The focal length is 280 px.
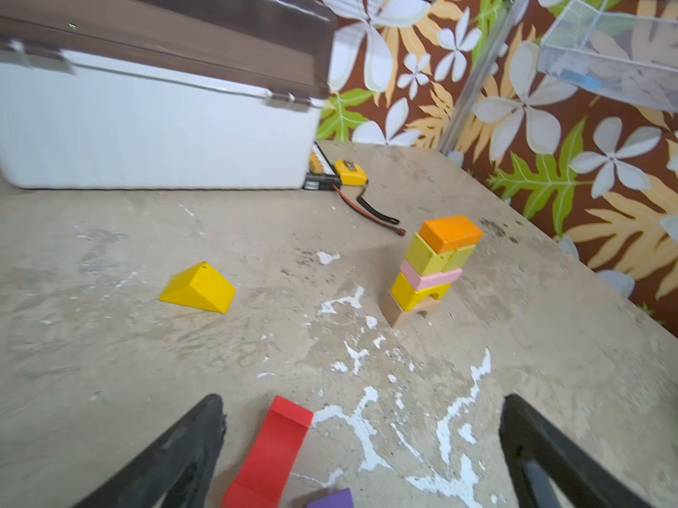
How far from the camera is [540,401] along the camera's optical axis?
0.29 metres

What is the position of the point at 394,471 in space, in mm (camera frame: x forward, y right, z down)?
(214, 43, 153)

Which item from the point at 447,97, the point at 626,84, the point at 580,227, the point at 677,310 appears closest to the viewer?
the point at 626,84

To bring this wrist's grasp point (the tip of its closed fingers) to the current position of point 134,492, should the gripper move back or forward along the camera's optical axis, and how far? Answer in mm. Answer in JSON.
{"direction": "back", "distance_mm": 31}

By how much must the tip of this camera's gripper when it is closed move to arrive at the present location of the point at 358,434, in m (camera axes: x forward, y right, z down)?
(0.132, 0.009, 0.084)

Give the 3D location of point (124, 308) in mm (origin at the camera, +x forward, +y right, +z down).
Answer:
(254, -177, 43)

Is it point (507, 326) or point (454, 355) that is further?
point (507, 326)

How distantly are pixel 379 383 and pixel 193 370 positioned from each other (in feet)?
0.51

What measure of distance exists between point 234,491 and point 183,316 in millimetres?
144

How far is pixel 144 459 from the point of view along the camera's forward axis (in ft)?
0.23

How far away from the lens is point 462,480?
0.722ft

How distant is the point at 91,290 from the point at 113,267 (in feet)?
0.09

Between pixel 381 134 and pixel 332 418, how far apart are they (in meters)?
0.68

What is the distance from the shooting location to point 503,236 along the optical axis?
0.55 meters

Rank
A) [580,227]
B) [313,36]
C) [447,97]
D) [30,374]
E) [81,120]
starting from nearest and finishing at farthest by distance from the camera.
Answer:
[30,374]
[81,120]
[313,36]
[580,227]
[447,97]

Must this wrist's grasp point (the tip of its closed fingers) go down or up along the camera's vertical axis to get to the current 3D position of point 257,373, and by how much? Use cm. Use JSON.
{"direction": "down", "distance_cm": 4.2}

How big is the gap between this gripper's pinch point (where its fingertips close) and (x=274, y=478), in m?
0.13

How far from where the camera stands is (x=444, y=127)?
84.0cm

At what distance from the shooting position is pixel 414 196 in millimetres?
561

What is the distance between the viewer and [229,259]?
32.1 cm

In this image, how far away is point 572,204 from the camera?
2.018 feet

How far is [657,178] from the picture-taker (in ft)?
1.61

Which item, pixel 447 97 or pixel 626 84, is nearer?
pixel 626 84

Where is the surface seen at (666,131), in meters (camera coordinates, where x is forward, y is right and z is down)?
(0.471, 0.602, -0.210)

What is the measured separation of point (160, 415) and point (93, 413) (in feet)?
0.13

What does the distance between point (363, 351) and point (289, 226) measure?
18.6cm
